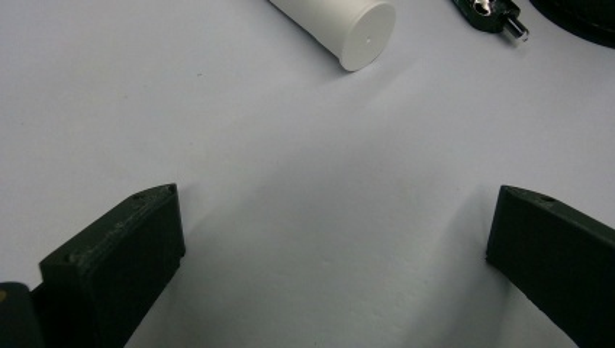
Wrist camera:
- What distance separates the spot at pixel (15,190) from the white tube at (341,28), in cm? Number only.
= 12.5
- How much extra depth does the spot at pixel (122,23) have over the spot at pixel (461,205), in cm? Number only.
= 3.8
- how far between the spot at pixel (461,205) and the spot at pixel (122,23)
(in cm) Number only.
= 16.1
